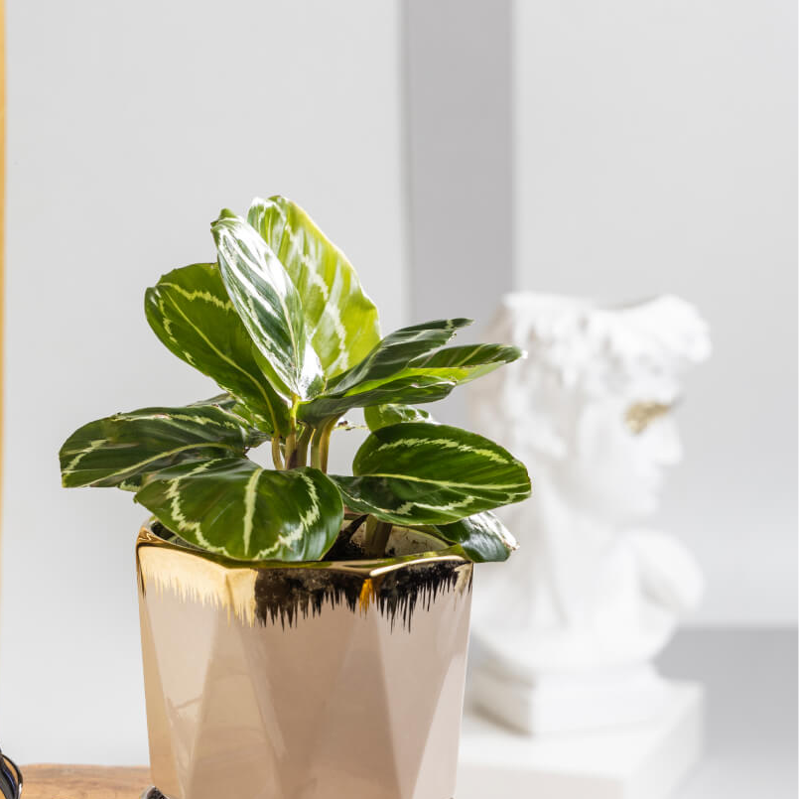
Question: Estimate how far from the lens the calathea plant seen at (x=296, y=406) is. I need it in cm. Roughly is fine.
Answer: Approx. 82 cm

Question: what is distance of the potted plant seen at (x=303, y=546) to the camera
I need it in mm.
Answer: Approx. 744 mm

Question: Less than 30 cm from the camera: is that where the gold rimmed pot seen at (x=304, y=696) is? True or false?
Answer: False

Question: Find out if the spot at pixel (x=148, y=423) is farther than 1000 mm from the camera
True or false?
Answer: False

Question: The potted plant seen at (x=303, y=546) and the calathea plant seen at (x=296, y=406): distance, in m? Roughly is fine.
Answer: Approx. 0.09 m

